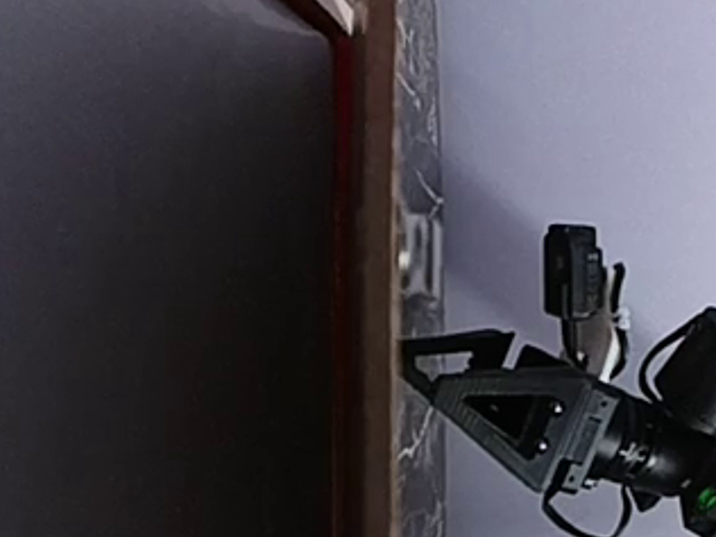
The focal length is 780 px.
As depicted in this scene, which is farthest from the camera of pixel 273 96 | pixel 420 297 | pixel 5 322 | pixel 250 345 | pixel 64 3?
pixel 420 297

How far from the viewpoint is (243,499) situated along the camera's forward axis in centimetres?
28.5

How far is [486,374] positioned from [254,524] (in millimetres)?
154

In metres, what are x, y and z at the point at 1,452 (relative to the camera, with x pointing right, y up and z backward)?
(-0.080, -0.039, -0.157)

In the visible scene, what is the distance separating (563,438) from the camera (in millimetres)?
388

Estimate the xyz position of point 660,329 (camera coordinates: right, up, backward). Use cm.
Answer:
(30.8, -5.7, -75.1)

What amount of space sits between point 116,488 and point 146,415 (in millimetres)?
25

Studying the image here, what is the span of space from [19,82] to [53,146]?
19 mm

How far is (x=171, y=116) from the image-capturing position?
0.780ft

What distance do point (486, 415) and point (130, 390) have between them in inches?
9.44

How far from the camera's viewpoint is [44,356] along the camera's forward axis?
0.174 metres

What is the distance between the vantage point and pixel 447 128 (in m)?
0.797

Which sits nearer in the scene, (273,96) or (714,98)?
(273,96)

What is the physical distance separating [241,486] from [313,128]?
6.84 inches

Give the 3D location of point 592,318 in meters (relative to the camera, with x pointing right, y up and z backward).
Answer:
(0.136, -0.027, -0.438)

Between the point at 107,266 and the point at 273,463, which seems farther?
the point at 273,463

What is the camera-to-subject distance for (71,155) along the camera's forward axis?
0.614ft

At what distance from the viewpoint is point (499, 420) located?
0.408 metres

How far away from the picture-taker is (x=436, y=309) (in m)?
0.707

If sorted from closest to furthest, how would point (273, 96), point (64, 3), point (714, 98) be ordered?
point (64, 3), point (273, 96), point (714, 98)

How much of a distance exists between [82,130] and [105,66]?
0.074 feet

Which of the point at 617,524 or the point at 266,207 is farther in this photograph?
the point at 617,524

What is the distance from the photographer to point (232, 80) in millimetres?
280
